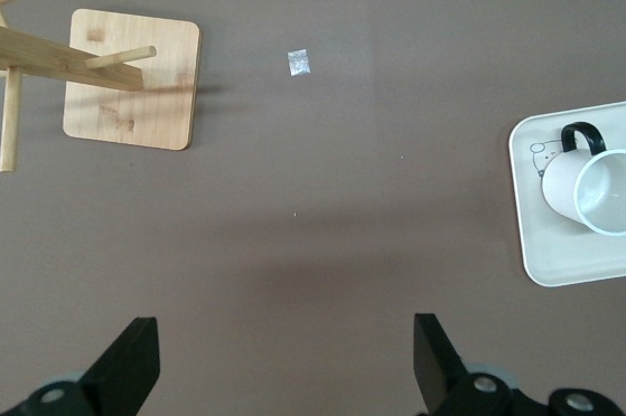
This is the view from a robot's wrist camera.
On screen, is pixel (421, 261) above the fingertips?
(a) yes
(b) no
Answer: a
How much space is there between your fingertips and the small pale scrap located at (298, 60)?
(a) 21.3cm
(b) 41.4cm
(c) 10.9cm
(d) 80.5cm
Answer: b
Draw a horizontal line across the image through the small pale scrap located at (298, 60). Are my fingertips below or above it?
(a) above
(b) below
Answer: b
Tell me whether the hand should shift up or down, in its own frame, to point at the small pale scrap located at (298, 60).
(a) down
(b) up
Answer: b
